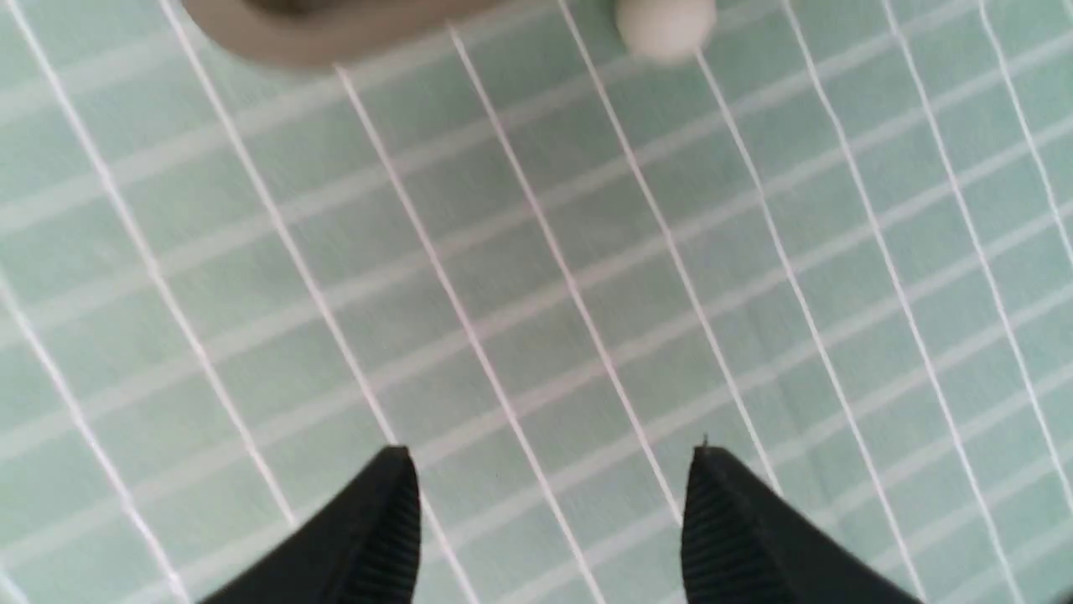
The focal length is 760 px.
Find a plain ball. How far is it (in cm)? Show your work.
Location: (665, 26)
Endpoints: (619, 31), (710, 31)
Size in pixels = 710 - 619 = 91 px
True size: about 3.8 cm
Distance from the camera = focal length * true size / size in pixels = 760 * 3.8 / 91 = 31.7 cm
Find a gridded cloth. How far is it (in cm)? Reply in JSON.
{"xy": [508, 250], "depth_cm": 31.5}
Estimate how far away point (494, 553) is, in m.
0.32
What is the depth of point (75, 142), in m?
0.28
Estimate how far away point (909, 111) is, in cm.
35.2
